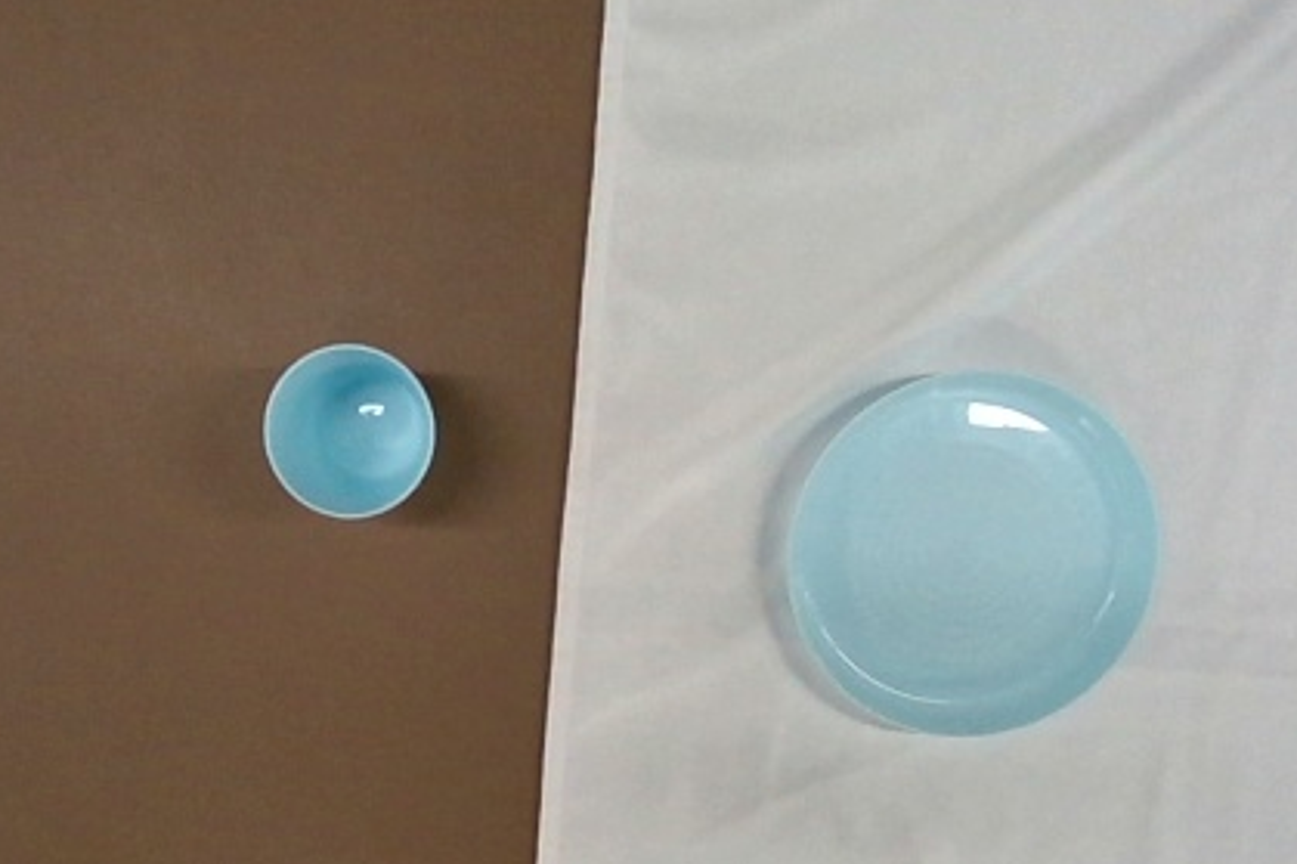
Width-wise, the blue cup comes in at 8.4 cm.
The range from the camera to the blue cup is 61.1 cm.
